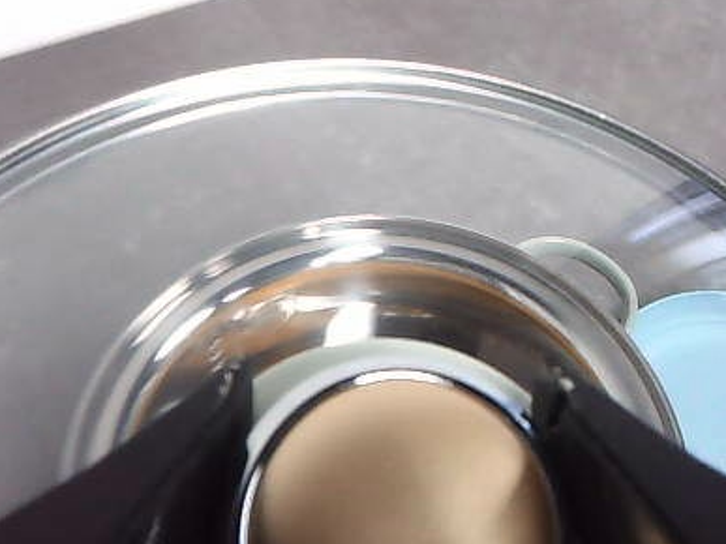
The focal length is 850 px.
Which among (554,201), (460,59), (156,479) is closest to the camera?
(156,479)

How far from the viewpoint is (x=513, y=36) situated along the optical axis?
72.5 centimetres

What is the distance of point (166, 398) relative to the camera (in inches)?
7.37

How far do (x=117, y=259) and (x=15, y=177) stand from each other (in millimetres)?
400

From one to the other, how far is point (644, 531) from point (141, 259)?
515 millimetres

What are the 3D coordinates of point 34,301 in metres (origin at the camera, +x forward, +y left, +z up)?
(0.555, 0.209, -0.018)

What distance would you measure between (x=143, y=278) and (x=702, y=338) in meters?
0.356

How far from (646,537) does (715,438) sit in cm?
43.9

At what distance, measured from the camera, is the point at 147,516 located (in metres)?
0.090

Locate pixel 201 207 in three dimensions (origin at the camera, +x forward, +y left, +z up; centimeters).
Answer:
(60.1, 11.3, 4.6)

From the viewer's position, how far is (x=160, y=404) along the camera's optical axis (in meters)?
0.187

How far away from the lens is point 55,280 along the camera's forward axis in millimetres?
564

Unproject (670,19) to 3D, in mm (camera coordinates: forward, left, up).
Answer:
(740, -275, 225)

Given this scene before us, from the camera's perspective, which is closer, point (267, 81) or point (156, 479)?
point (156, 479)

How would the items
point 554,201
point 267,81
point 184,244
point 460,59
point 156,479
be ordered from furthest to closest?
1. point 460,59
2. point 554,201
3. point 184,244
4. point 267,81
5. point 156,479

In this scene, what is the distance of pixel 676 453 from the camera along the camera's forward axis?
3.89 inches

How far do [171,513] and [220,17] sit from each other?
69.8cm

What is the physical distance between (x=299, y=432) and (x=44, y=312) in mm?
485

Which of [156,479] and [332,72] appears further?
[332,72]

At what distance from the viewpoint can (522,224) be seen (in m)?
0.605

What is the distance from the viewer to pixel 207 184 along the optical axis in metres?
0.615

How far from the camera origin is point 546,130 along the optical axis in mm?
227

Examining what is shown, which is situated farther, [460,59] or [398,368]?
[460,59]
